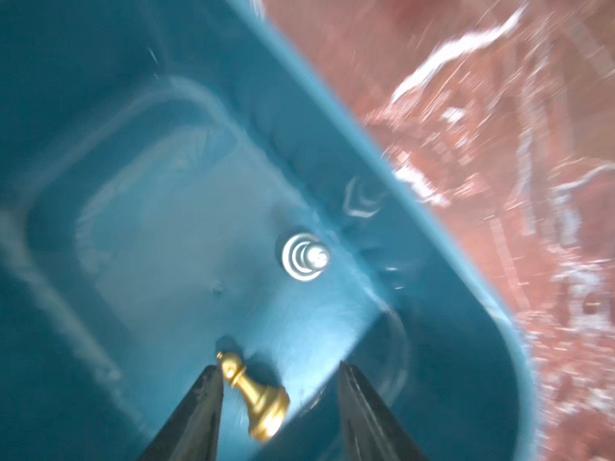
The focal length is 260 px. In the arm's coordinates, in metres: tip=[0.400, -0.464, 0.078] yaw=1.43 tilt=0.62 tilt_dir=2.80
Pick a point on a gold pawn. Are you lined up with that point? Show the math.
Gold pawn: pixel (266, 400)
Spot straight below the gripper: (267, 338)
Offset right in the picture ≈ -0.001 m
Offset up in the picture ≈ -0.028 m
Picture right, in the arm's axes = (cos(yaw), sin(yaw)) = (cos(1.43), sin(1.43)) = (0.140, 0.990)
Picture up, in the arm's axes = (-sin(yaw), cos(yaw)) = (-0.990, 0.140)
Move = offset right × picture right + offset up × picture up = -0.001 × (0.140, 0.990) + (-0.028) × (-0.990, 0.140) = (0.028, -0.005) m
Goal = tip + move = (0.400, -0.464) + (0.028, -0.005) = (0.428, -0.469) m
Distance to move = √(0.028² + (-0.005)²) = 0.028 m
Lined up (within 0.02 m)? 0.028 ≥ 0.02, so no
